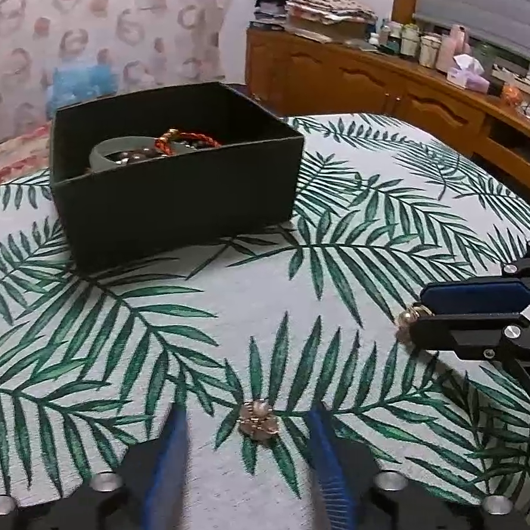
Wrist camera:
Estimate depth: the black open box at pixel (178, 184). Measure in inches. Roughly 6.4 in from the viewpoint.
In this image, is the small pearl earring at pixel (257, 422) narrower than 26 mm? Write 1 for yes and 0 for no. 1
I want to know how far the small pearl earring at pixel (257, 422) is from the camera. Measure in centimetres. It's about 13.1 cm away.
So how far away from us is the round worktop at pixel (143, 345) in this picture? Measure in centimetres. It's roughly 15.4 cm from the lens.
